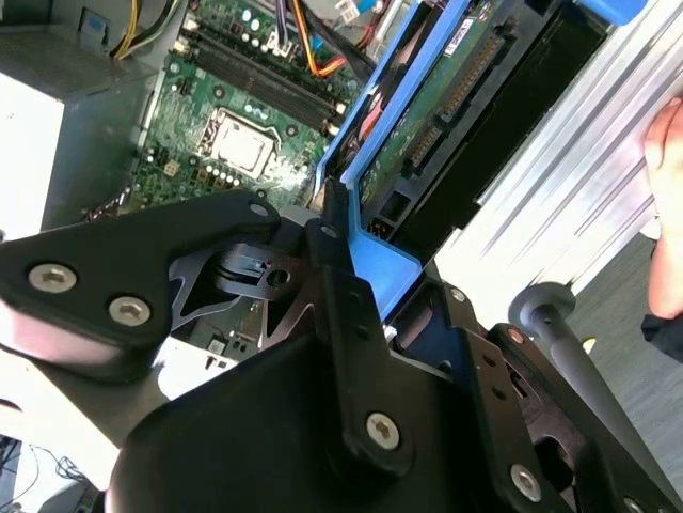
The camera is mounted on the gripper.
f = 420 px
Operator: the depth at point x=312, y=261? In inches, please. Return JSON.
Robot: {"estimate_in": 4.0}
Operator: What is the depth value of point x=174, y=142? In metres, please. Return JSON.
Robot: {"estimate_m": 0.415}
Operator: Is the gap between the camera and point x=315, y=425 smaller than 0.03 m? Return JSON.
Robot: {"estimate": false}
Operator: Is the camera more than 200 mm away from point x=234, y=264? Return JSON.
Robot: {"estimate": false}
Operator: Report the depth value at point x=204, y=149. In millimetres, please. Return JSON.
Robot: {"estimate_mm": 414}
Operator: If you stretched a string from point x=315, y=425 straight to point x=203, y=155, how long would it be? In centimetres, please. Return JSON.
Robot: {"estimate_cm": 39.5}
